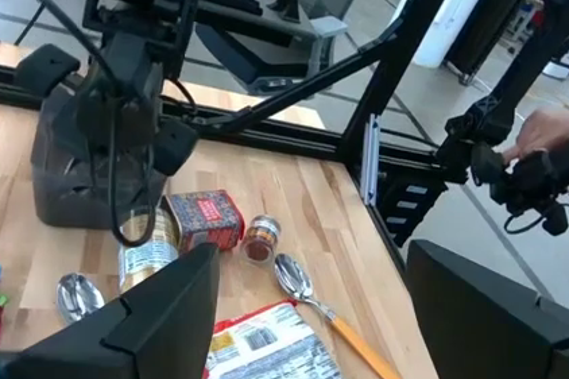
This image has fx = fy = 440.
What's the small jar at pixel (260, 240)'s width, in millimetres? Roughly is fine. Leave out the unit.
39
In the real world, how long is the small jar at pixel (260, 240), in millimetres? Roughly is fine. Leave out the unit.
57
